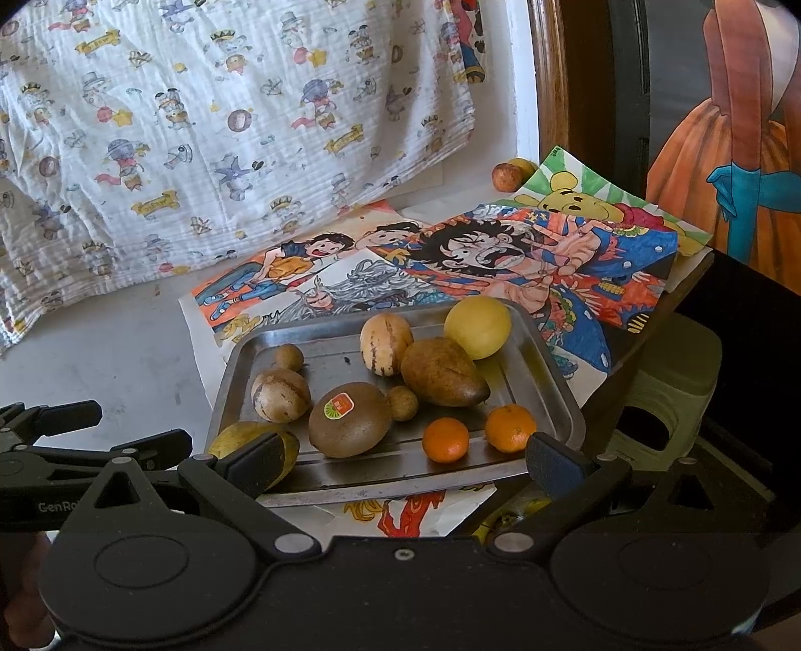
[request] Seen from the camera, which is farther off, the steel tray or the brown kiwi?
[reply] the steel tray
[request] Does the brown kiwi measure less than 1.4 inches from side to side? (yes/no)
[reply] no
[request] For the log: distance between the brown pear near (443,372) and the yellow round fruit near (477,327)?
[reply] 2.3 inches
[request] How far from the camera would you say the brown pear is?
[reply] 11.1 inches
